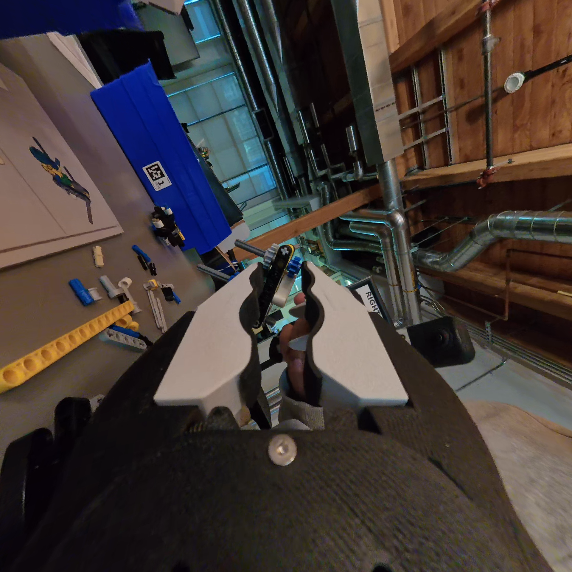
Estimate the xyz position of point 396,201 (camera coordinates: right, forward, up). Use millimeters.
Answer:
(1291, 2806, 988)

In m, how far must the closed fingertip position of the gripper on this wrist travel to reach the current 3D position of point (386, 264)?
3.201

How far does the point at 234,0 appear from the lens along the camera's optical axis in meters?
4.034

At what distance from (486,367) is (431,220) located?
1.912m

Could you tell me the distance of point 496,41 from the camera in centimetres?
157.6

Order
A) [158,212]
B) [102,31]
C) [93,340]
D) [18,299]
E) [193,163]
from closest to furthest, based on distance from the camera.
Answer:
1. [18,299]
2. [93,340]
3. [158,212]
4. [193,163]
5. [102,31]

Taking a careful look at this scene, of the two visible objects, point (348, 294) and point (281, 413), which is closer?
point (348, 294)

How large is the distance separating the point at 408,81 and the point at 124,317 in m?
3.864

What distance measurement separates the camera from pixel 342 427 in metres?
0.057

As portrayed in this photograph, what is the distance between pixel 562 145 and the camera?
187.6cm

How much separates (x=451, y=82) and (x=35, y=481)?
357.2cm

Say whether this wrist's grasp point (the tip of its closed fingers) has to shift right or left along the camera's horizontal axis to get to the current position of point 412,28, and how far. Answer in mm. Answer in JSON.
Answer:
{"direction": "right", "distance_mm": 1319}

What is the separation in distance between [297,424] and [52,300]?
0.255 metres

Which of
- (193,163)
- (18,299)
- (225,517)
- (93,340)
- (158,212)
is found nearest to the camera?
(225,517)

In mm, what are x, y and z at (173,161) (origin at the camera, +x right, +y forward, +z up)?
(-192, 409, 213)

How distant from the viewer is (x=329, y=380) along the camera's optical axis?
2.70 inches

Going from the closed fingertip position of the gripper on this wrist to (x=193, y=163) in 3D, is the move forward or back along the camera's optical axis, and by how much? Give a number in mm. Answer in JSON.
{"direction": "forward", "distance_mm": 263}

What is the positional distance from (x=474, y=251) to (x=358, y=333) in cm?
269.3

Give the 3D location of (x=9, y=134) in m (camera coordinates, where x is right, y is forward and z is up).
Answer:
(-0.162, 0.140, 0.089)

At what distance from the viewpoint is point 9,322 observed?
9.5cm

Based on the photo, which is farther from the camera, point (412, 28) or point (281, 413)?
point (412, 28)

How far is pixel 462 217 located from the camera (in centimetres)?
288.3

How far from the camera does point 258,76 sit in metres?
4.632

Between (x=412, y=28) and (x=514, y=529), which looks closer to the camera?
(x=514, y=529)

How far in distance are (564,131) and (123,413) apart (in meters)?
3.073

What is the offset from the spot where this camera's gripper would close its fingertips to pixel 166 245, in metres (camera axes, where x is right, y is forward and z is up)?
(-0.188, 0.227, 0.049)

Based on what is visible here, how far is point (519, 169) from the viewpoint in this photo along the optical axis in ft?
6.169
